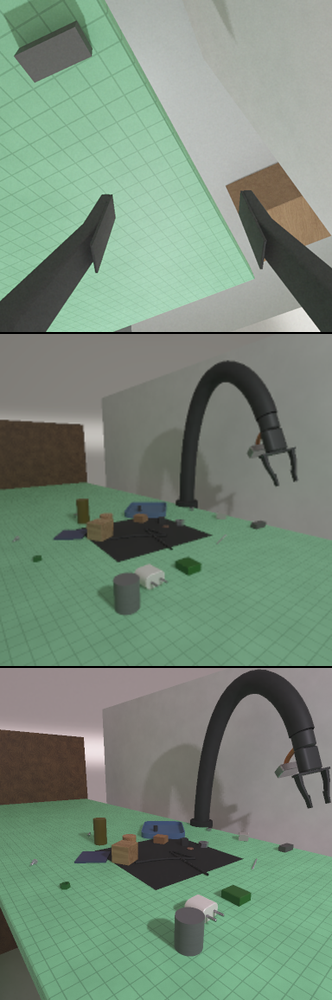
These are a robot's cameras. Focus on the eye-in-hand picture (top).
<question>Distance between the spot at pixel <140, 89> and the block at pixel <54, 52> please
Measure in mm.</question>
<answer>69</answer>
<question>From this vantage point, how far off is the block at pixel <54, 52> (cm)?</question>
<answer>18</answer>
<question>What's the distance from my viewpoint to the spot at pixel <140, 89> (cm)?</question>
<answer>22</answer>
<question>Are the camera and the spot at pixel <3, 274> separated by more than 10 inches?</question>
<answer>Yes</answer>
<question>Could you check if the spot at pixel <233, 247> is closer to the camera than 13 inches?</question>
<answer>No</answer>
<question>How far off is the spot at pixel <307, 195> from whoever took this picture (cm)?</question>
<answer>55</answer>
